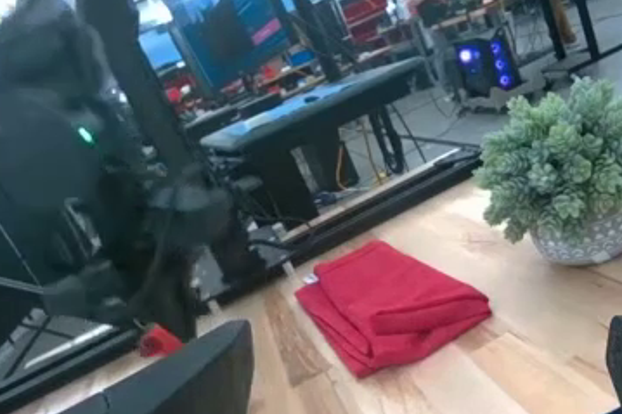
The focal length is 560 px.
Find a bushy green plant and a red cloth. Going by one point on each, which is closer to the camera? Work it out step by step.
Bushy green plant: pixel (570, 155), depth ≈ 40.5 cm
Red cloth: pixel (397, 310), depth ≈ 46.8 cm
Depths: 40.5 < 46.8
Closer to the camera: bushy green plant
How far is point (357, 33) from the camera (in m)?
4.301
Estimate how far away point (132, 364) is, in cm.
68.5
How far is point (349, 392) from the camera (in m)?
0.448
